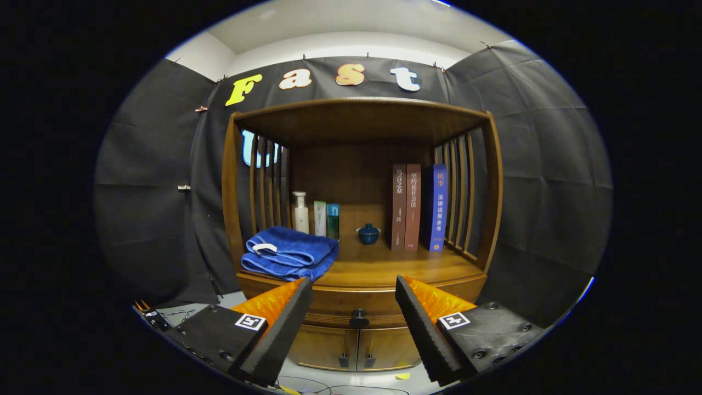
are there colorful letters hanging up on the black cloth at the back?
yes, there are
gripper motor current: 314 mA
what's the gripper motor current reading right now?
the gripper motor current is 314 mA.
Need depth of pixel (502,254) from the camera. Answer in inches. A rough figure will do. Leave out the unit.
26
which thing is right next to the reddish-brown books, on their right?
a blue book
Depth reading at the point @ (300,212) (inches)? A rough figure will do. Leave out the unit.
21
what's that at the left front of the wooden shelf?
it's a folded blue towel.
